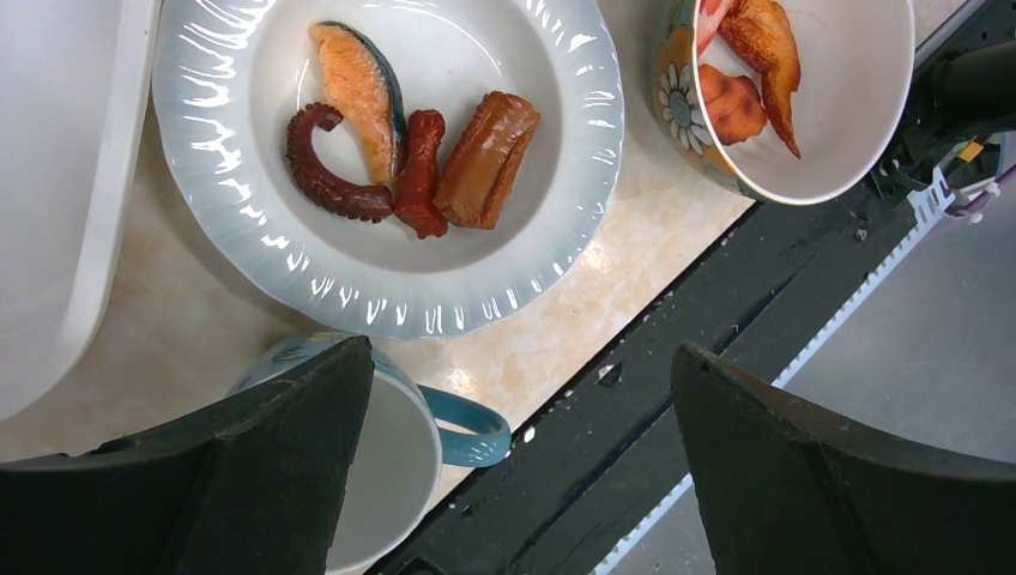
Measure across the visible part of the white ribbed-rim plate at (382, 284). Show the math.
True size ≈ 20.3 cm
Opposite edges: (171, 169), (617, 169)
Size in the image = 617 - 171 = 446 px
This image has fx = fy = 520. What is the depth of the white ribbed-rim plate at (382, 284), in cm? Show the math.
Distance from the camera = focal length · true size / size in the image = 520 · 20.3 / 446 = 23.7 cm
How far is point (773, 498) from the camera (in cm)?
8.9
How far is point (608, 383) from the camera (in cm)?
33.9
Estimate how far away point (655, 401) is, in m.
0.352
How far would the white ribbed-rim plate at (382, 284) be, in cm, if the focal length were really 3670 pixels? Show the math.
Distance from the camera = focal length · true size / size in the image = 3670 · 20.3 / 446 = 167.0 cm
